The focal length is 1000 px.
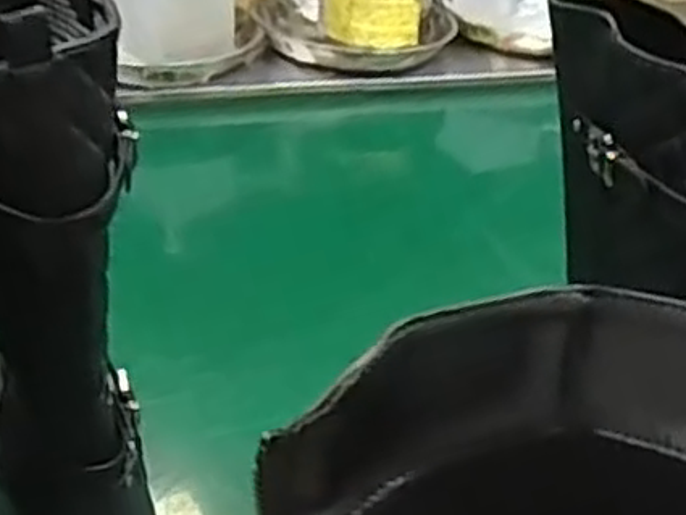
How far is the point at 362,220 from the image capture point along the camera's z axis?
101.8cm

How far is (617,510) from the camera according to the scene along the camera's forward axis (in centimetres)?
24.1

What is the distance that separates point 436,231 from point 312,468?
77.8 cm

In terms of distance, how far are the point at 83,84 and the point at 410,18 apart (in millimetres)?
878

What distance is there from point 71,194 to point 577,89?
0.878 ft

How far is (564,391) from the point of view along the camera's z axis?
0.234 metres

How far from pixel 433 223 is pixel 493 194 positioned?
0.064m

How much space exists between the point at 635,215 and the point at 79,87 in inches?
10.13

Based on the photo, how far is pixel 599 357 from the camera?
0.231 meters

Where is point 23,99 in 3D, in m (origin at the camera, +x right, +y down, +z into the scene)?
(-0.112, -0.055, 0.371)

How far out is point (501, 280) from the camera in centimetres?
89.4

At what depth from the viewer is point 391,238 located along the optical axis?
0.985 meters

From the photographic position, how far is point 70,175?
395 mm

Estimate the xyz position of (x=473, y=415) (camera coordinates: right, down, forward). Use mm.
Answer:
(30, 36, 226)

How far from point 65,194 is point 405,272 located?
22.51 inches

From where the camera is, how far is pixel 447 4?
1.326 m

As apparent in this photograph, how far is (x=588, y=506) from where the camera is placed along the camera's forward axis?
0.245 meters

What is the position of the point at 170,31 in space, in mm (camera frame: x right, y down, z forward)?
(-178, -234, 1099)
